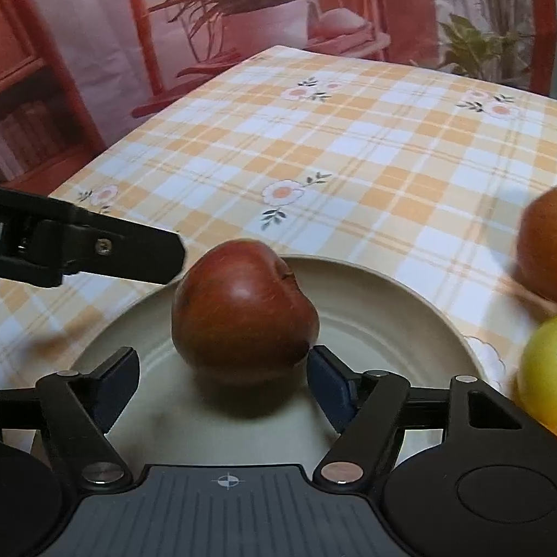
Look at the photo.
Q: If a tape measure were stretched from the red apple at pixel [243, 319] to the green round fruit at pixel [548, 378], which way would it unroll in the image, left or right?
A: right
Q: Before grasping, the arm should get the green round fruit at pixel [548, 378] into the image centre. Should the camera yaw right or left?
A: right
